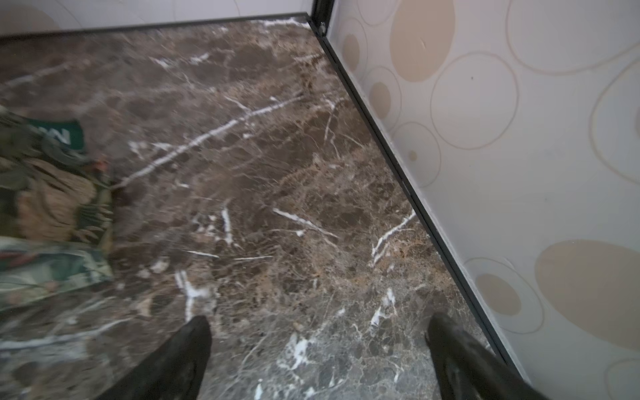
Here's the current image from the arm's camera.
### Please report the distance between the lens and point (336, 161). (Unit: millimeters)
315 mm

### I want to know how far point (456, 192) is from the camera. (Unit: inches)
12.6 in

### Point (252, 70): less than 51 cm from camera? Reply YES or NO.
YES

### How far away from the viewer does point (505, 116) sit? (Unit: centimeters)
24.3 cm

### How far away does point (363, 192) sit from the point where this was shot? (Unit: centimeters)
30.7 cm

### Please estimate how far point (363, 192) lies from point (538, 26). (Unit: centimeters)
22.0 cm

